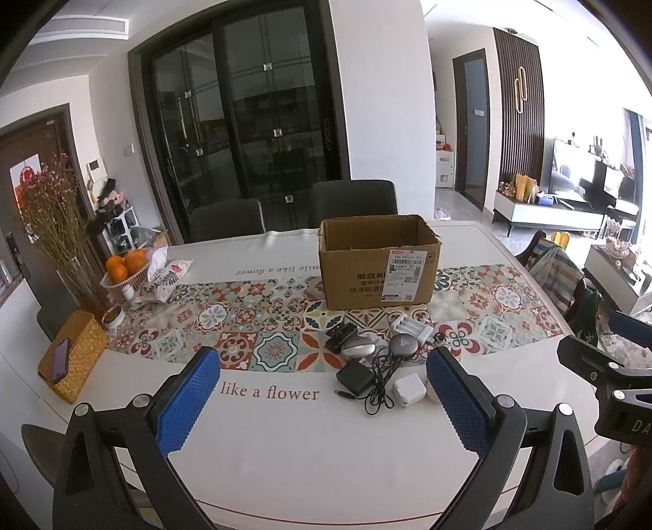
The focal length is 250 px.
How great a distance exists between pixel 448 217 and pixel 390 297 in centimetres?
186.2

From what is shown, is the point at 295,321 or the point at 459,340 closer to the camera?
the point at 459,340

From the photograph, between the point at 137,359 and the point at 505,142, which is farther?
the point at 505,142

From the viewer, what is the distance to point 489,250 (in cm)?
66.9

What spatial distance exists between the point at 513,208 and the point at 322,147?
196.1 centimetres

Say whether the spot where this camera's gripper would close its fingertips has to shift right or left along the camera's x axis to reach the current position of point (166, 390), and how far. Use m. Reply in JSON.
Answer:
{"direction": "left", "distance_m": 0.058}

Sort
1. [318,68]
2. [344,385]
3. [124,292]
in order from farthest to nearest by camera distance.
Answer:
1. [318,68]
2. [124,292]
3. [344,385]

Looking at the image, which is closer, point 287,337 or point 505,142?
point 287,337

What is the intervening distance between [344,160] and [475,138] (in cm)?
280.2

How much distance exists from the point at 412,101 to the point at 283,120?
34.28 inches

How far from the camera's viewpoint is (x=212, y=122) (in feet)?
4.834

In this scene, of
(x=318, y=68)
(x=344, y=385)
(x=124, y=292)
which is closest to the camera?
(x=344, y=385)

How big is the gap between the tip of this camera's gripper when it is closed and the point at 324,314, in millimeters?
416

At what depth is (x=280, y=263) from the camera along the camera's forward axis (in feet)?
2.431

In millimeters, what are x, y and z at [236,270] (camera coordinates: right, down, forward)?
(-266, -21, 737)

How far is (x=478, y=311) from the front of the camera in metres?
0.483

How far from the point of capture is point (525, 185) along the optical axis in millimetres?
1798

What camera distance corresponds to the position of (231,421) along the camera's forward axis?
0.353m

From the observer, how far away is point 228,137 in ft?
4.999

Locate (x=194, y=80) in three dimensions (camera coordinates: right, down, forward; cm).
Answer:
(-95.6, -146.0, 124.7)

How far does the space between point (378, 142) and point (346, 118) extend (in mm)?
258

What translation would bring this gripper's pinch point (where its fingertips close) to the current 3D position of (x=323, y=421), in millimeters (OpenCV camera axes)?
(1, 191, 217)

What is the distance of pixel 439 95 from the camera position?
116.09 inches

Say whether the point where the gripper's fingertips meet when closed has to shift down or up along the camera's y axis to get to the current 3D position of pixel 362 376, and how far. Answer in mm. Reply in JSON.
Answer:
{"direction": "down", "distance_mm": 126}

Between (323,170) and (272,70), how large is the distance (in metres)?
0.839

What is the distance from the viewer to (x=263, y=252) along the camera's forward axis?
806 mm

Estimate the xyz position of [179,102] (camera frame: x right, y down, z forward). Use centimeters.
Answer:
(-112.1, -136.0, 134.7)
